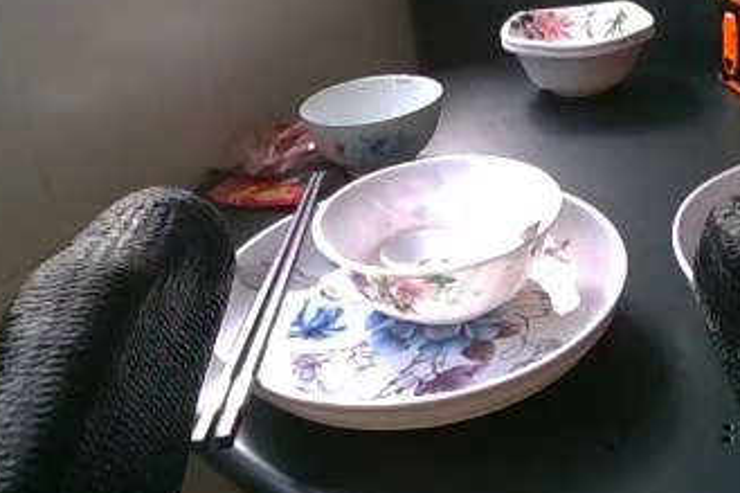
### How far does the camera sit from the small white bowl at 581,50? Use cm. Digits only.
74.8

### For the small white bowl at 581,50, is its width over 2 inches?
yes

